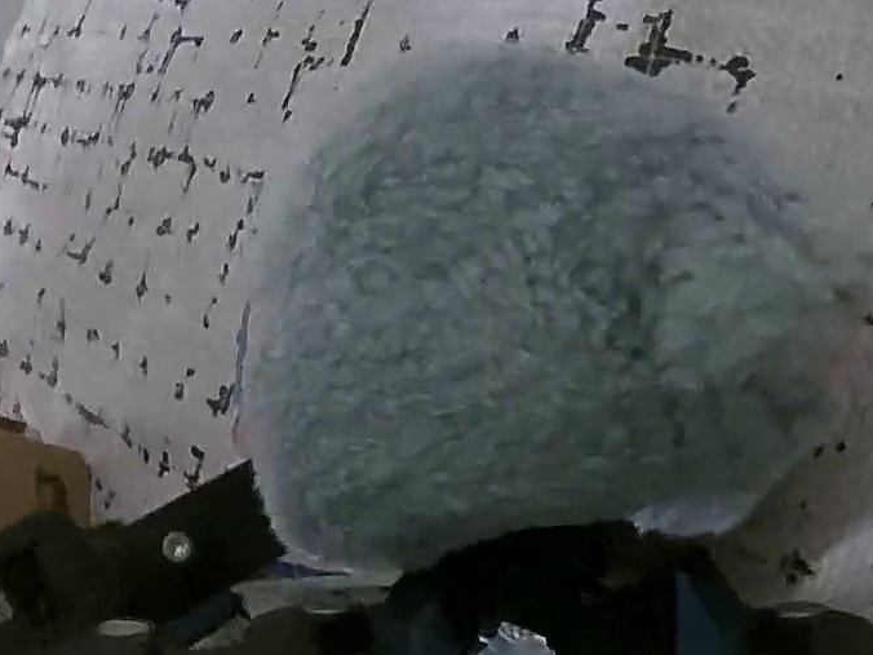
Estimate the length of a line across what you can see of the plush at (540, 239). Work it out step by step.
Physical span ≈ 5.4 cm
Edges: (514, 45), (579, 525)
Span in pixels = sqrt((579 - 514)^2 + (525 - 45)^2) = 484 px
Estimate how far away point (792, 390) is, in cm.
10.2
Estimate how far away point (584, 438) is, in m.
0.099
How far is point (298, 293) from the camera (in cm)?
10.4
